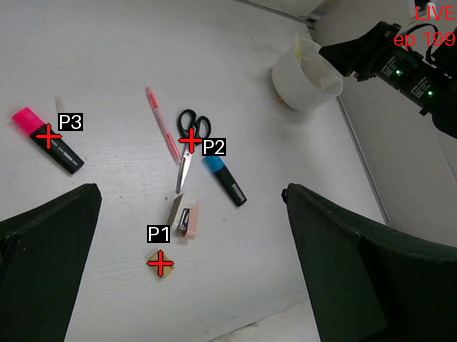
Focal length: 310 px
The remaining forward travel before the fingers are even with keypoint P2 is 27.7 cm.
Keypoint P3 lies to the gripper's left.
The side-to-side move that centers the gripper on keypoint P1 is 5.4 cm left.
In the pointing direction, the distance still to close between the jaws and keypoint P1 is 7.0 cm.
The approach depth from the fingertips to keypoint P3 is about 19.3 cm.
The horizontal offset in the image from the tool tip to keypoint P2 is 1.7 cm left.
